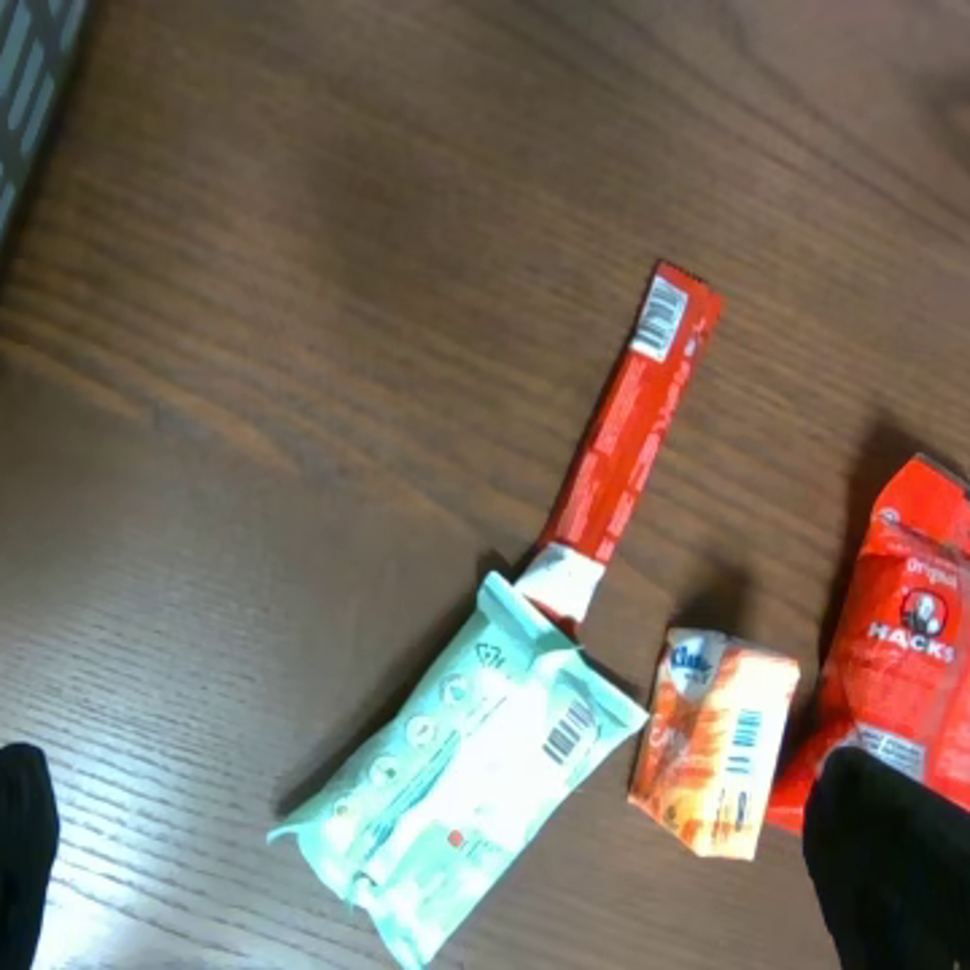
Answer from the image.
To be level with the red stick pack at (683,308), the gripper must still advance 0.280m.
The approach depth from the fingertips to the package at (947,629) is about 0.204m.
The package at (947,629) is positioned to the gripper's right.
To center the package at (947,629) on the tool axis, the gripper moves 0.200m to the right and 0.123m down.
